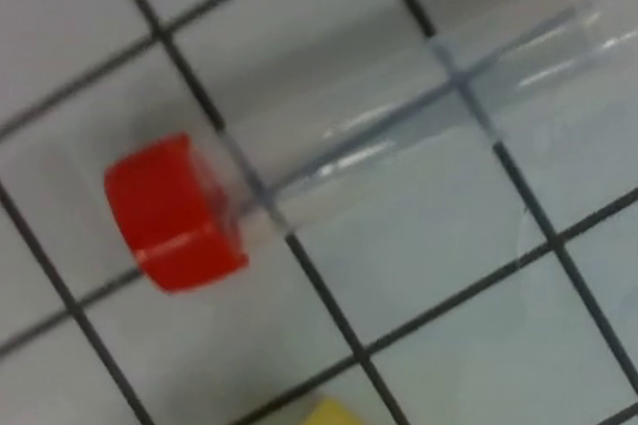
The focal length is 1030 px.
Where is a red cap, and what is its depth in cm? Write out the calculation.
Location: (169, 207)
Endpoints: (142, 151), (207, 282)
Apparent span = sqrt((207 - 142)**2 + (282 - 151)**2) = 146 px
True span ~ 2.8 cm
Distance from the camera = focal length * true span / apparent span = 1030 * 2.8 / 146 = 19.8 cm
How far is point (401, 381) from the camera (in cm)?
22.8
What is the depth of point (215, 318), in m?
0.23
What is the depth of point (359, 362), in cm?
22.8
